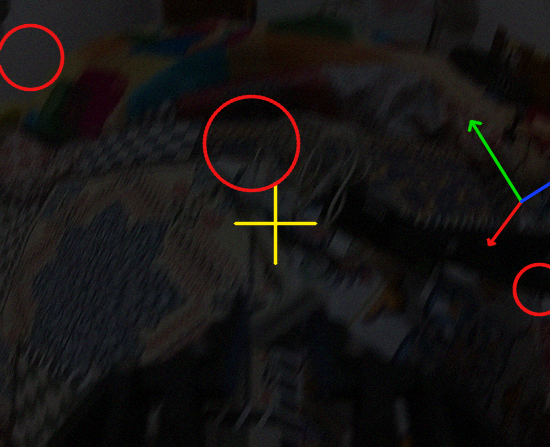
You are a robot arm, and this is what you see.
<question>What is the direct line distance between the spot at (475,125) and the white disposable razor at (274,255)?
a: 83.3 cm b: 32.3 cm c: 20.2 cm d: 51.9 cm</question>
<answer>b</answer>
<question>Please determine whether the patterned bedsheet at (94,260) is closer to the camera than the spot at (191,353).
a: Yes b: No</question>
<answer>b</answer>
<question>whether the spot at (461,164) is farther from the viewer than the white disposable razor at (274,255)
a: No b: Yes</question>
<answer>b</answer>
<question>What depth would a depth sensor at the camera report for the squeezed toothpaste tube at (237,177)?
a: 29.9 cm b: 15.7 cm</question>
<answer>b</answer>
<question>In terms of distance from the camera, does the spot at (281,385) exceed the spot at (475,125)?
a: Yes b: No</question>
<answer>b</answer>
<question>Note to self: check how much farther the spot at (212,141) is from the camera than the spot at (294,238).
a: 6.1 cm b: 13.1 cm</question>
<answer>a</answer>
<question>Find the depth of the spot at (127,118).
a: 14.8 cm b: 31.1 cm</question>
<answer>b</answer>
